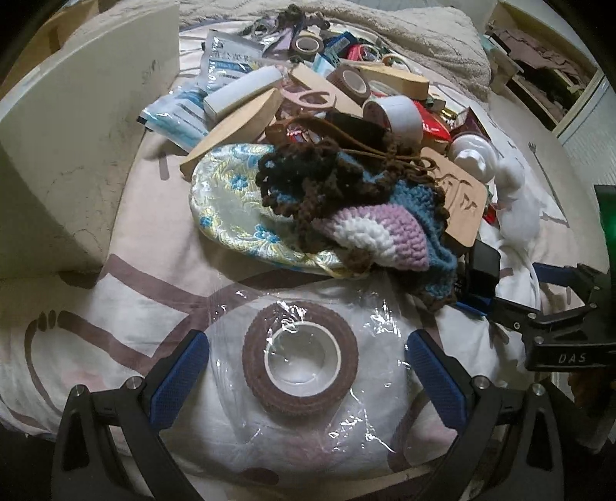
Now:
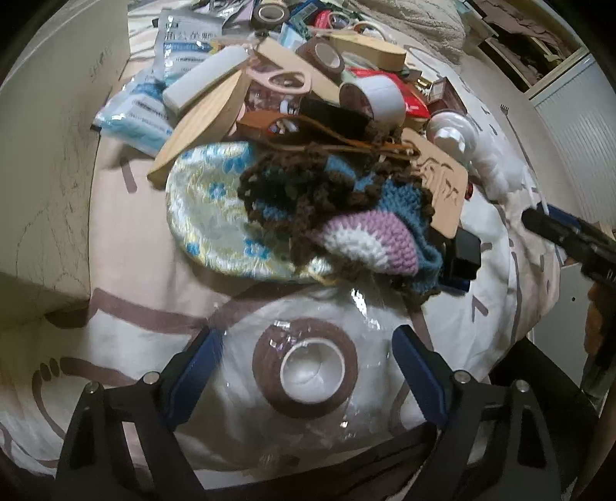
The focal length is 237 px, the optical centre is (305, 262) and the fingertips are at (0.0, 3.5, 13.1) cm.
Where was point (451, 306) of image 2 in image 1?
[468, 328]
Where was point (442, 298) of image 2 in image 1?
[458, 317]
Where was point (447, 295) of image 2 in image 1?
[464, 316]
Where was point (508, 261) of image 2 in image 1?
[529, 290]
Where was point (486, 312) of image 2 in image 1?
[507, 340]
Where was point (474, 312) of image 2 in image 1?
[493, 338]
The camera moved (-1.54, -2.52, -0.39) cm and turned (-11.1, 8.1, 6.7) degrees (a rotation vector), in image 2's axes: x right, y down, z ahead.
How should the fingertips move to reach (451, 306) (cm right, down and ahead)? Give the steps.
In image 1: (468, 328)
Lens distortion: significant, but it mostly cancels in the depth
Without the rotation = (468, 328) rotated by (11.1, -8.1, -6.7) degrees = (423, 262)
Shift in y = 262 - 306 = -44 px
Pixels from centre = 262 - 262 = 0 px
Depth = (focal length * move down - pixels from centre * move ahead) / shift = (237 * (-2.52) - 0 * (-0.39)) / (-44) = (-597.24 - 0) / (-44) = -597.24 / (-44) = 13.6 cm
Right of the camera ≈ 9.8 cm
Down from the camera ≈ 3.0 cm
Offset = (right, down, depth) - fingertips = (9.8, 3.0, 13.6) - (0.0, 3.5, 13.1) = (9.8, -0.5, 0.5) cm
Is that point where the fingertips would close? no
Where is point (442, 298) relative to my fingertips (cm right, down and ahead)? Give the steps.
In image 1: (458, 317)
Lens distortion: significant, but it mostly cancels in the depth
Without the rotation = (458, 317) rotated by (11.1, -8.1, -6.7) degrees = (414, 253)
Shift in y = 253 - 298 = -45 px
Pixels from centre = 253 - 262 = -9 px
Depth = (focal length * move down - pixels from centre * move ahead) / shift = (237 * (-2.52) - (-9) * (-0.39)) / (-45) = (-597.24 - 3.51) / (-45) = -600.75 / (-45) = 13.3 cm
Right of the camera ≈ 8.7 cm
Down from the camera ≈ 2.3 cm
Offset = (right, down, depth) - fingertips = (8.7, 2.3, 13.3) - (0.0, 3.5, 13.1) = (8.7, -1.2, 0.2) cm
Is that point where the fingertips would close? no
